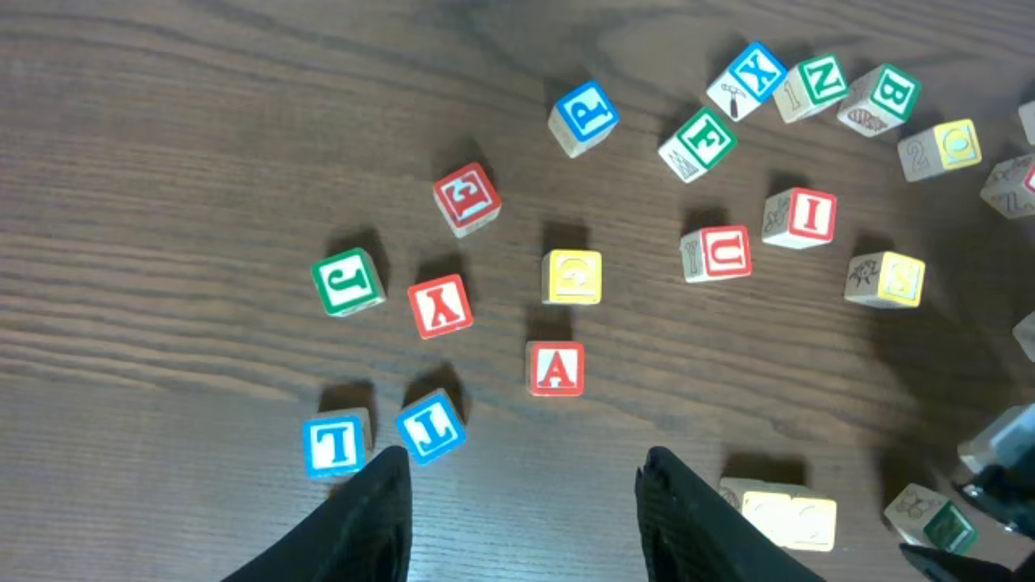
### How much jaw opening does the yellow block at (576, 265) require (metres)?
0.03 m.

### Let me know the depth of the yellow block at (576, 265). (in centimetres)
30 cm.

